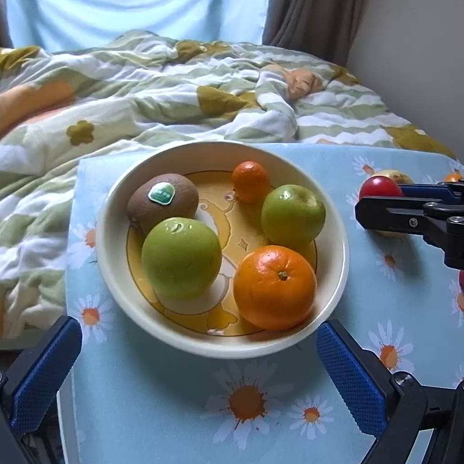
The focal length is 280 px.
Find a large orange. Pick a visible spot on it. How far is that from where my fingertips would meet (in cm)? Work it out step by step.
Where the fingertips would meet: at (199, 311), depth ≈ 13.1 cm
Large orange: at (275, 282), depth ≈ 16.2 cm
Forward = object depth - fingertip depth = 16.2 - 13.1 = 3.1 cm
Right of the fingertips ≈ 4.6 cm
Down from the fingertips ≈ -0.9 cm
Distance = √(forward² + right² + down²) = √(3.1² + 4.6² + (-0.9)²) = 5.6 cm
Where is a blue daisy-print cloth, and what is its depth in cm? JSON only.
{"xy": [203, 452], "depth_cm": 14.5}
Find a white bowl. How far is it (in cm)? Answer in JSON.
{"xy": [200, 326], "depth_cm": 18.9}
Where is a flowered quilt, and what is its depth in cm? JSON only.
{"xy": [0, 225], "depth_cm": 44.7}
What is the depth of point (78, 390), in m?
0.159
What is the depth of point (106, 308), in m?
0.198
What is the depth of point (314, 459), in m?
0.140
